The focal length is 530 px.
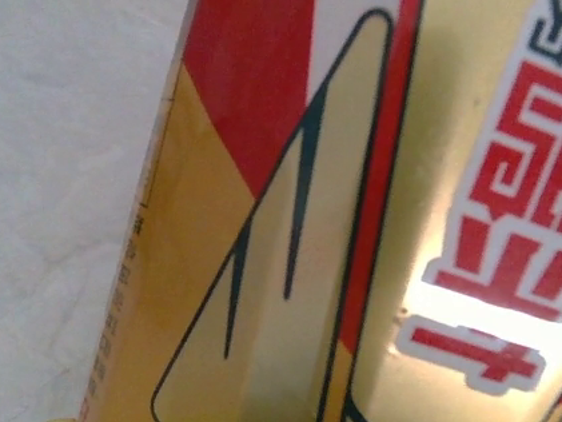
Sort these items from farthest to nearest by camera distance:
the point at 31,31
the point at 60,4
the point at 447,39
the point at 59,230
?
the point at 60,4 > the point at 31,31 > the point at 59,230 > the point at 447,39

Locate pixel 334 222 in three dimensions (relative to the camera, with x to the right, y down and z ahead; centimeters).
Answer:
(0.6, 0.1, 5.6)

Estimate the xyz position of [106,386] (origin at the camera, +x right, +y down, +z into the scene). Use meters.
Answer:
(-0.023, 0.023, 0.066)

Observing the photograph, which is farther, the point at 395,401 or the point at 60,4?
the point at 60,4

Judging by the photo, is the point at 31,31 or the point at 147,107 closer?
the point at 31,31

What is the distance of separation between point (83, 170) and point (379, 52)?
0.42 metres

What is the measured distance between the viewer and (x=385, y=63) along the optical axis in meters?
0.06

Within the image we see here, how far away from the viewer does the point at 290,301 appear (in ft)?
0.19

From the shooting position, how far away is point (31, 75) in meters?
0.44

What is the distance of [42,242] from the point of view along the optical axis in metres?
0.38

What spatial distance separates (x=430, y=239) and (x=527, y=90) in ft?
0.06

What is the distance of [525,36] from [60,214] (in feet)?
1.32

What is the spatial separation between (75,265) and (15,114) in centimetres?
13.0

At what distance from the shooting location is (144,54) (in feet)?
1.84

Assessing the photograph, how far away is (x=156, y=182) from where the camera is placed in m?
0.07

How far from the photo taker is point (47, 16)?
0.48 meters

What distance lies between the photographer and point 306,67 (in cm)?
5.6

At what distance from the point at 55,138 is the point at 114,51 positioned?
0.14m

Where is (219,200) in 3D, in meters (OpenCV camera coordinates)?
(-0.007, -0.001, 0.060)

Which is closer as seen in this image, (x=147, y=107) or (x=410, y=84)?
(x=410, y=84)

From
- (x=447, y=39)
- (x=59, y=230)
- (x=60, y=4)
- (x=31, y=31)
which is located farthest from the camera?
(x=60, y=4)

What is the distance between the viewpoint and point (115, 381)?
6.5 centimetres

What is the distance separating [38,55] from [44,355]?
10.32 inches
